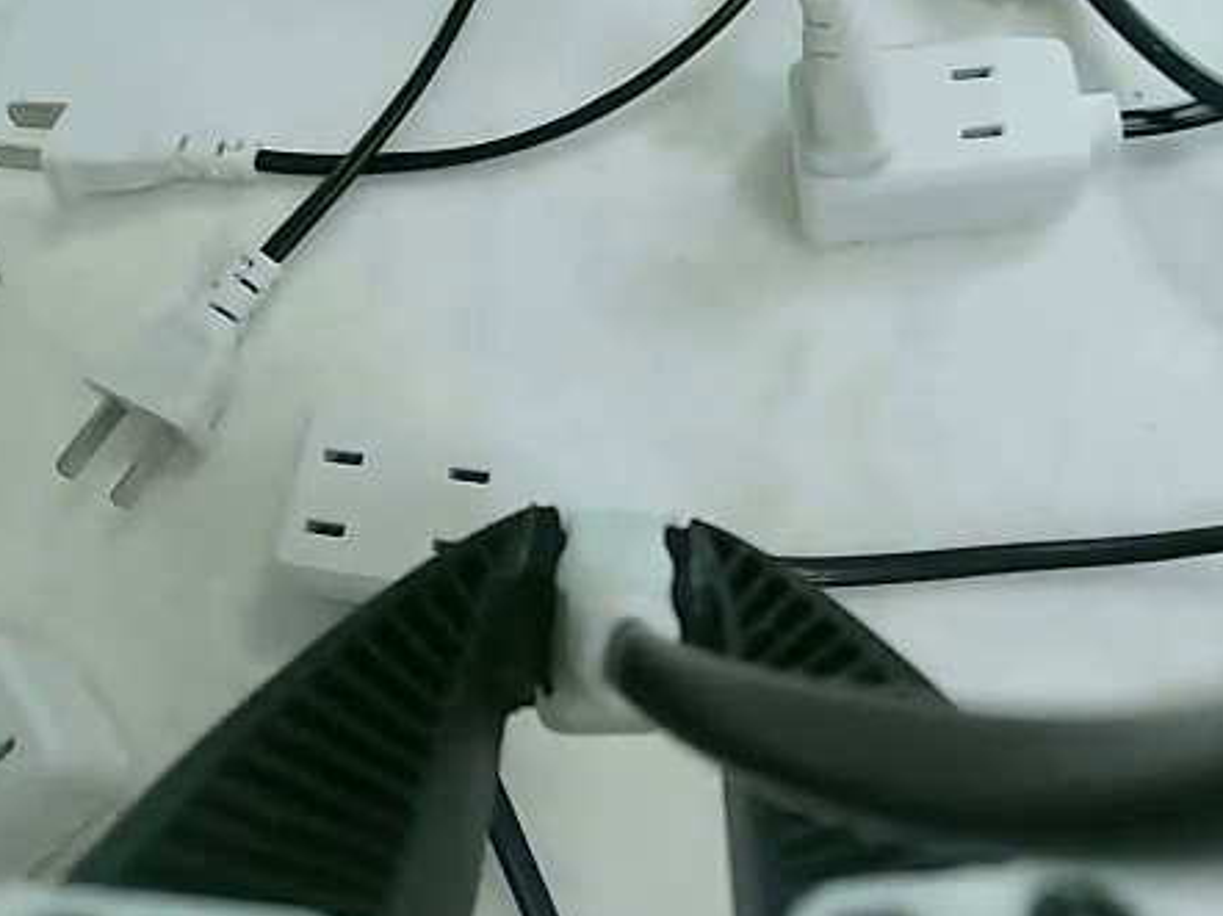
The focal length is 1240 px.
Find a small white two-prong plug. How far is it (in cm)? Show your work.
Position in the image: (170, 380)
Opposite edges: (145, 339), (215, 425)
Span in pixels = √((215 − 145)² + (425 − 339)²) = 111 px
Physical span ≈ 2.1 cm
Distance = focal length × physical span / span in pixels = 1240 × 2.1 / 111 = 23.5 cm
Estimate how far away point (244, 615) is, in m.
0.221
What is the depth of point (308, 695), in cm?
9.9
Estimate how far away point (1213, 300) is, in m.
0.221
